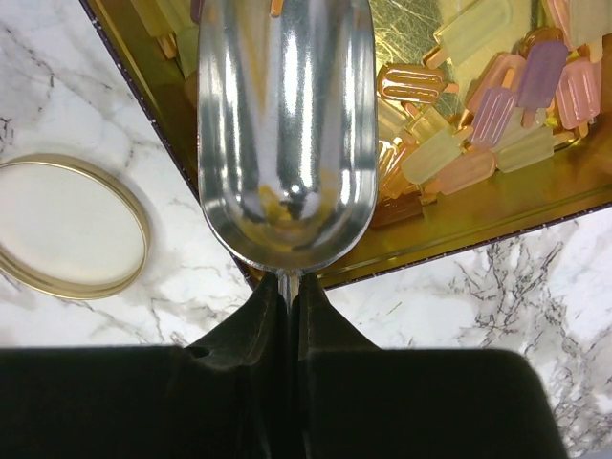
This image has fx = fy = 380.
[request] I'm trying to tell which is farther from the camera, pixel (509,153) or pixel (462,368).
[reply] pixel (509,153)
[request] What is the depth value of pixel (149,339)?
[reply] 250 millimeters
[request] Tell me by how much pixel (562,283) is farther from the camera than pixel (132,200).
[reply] 50 millimeters
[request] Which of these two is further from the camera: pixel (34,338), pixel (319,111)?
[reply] pixel (34,338)
